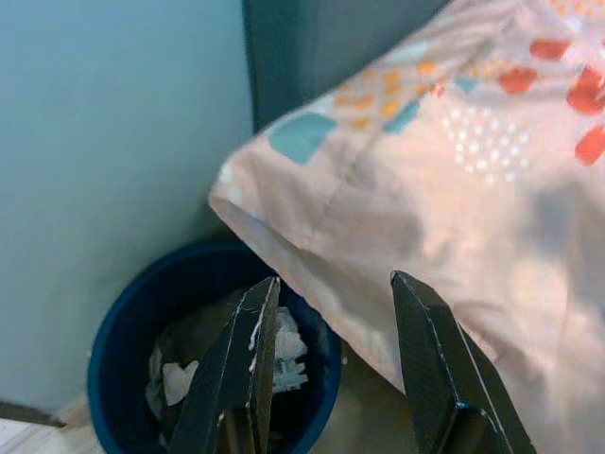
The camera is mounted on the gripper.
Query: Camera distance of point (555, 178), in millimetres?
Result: I'd say 244 mm.
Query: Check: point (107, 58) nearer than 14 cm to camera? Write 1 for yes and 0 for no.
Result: 0
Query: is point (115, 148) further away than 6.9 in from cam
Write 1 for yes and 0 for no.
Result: 1
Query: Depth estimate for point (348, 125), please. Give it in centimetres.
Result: Somewhere near 26.0 cm.
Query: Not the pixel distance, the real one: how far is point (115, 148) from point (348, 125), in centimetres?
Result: About 22.6 cm.
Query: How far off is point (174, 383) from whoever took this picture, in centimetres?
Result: Maybe 51.2 cm.
